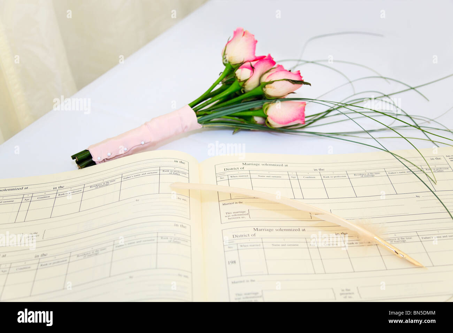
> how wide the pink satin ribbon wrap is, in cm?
2.5 cm
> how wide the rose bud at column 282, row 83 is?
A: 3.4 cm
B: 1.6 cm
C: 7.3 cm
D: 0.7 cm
A
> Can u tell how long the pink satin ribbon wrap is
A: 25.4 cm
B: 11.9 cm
B
